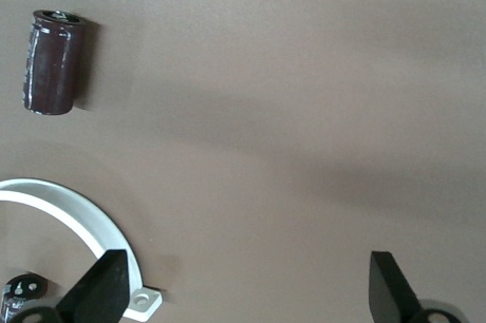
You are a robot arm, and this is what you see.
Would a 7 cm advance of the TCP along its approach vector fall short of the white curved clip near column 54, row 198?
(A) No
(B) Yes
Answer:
(B)
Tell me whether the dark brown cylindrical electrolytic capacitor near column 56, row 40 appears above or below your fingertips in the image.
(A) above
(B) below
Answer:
(A)
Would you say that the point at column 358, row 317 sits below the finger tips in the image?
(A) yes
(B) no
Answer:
(A)
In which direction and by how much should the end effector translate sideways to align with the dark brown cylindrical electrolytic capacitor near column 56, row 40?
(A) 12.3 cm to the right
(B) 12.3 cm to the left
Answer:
(B)
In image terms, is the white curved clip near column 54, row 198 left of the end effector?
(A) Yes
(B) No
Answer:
(A)
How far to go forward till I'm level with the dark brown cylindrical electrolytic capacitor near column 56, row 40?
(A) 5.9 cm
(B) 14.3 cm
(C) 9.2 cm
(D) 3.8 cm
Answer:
(C)
